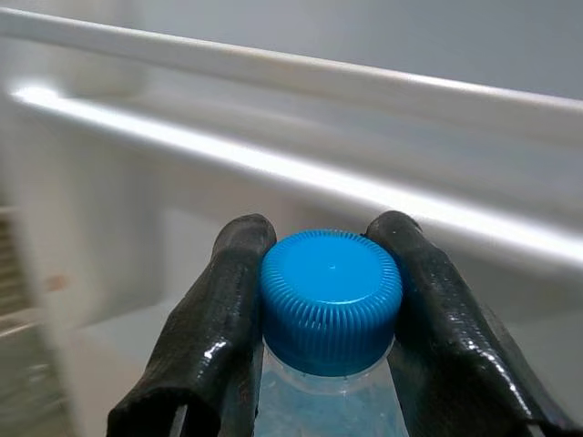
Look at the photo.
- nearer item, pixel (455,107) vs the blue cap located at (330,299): the blue cap located at (330,299)
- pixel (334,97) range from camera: 6.0 inches
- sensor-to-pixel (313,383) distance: 3.1 inches
